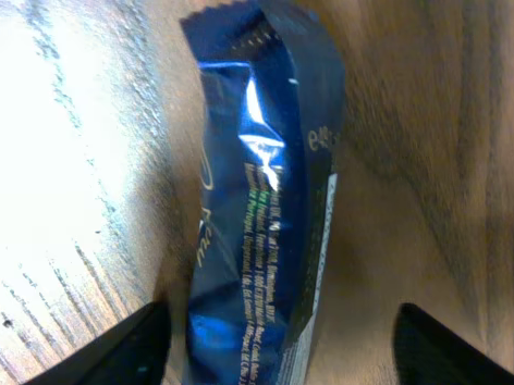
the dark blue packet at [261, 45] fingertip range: 2.7in
